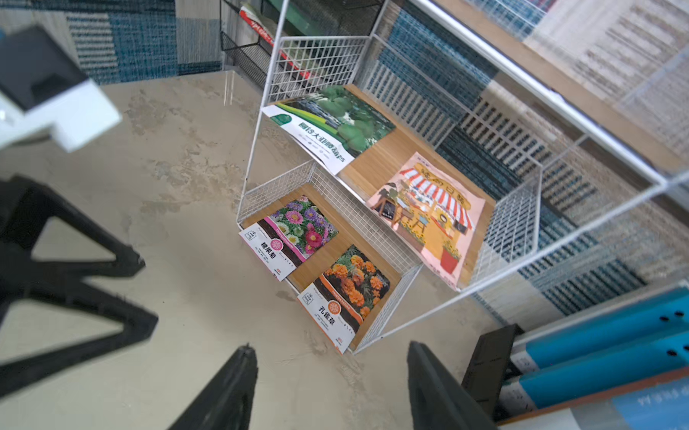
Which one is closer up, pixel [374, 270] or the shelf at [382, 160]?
Closer: the shelf at [382, 160]

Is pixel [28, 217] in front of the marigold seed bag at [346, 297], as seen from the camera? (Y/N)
Y

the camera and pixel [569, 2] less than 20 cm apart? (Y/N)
N

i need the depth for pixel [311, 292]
45.1 cm or so.

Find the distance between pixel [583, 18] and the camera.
Pixel [583, 18] sits about 37.9 cm away.

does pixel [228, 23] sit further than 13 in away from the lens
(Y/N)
Y

